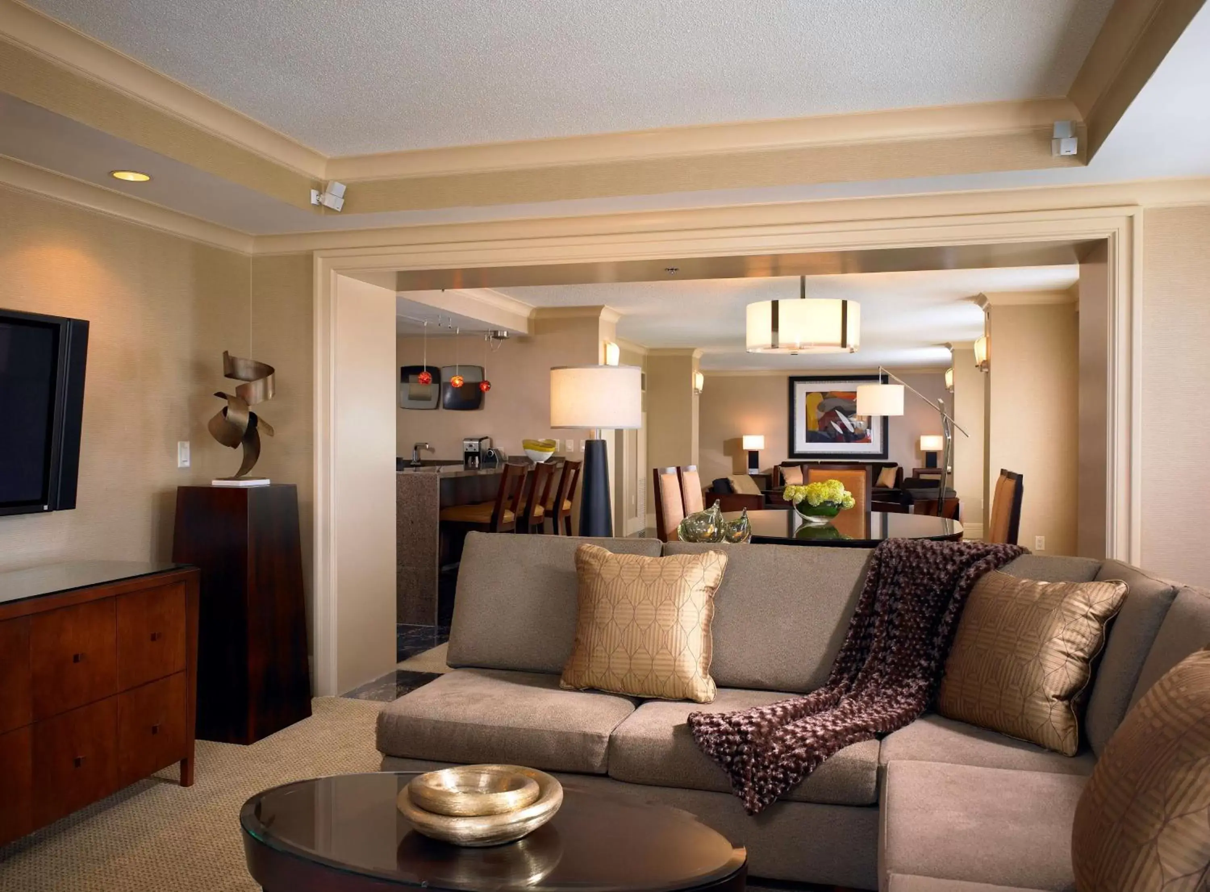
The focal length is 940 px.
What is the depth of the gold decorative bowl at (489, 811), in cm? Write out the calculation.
Opposite edges: (396, 802), (562, 802)
Physical size ≈ 29.6 cm
Apparent size = 562 - 396 = 166 px
Depth = focal length * physical size / apparent size = 940 * 29.6 / 166 = 167.6 cm
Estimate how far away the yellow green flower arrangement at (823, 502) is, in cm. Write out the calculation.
Opposite edges: (786, 501), (850, 492)
Physical size ≈ 32.7 cm
Apparent size = sqrt((850 - 786)^2 + (501 - 492)^2) = 65 px
Depth = focal length * physical size / apparent size = 940 * 32.7 / 65 = 472.9 cm
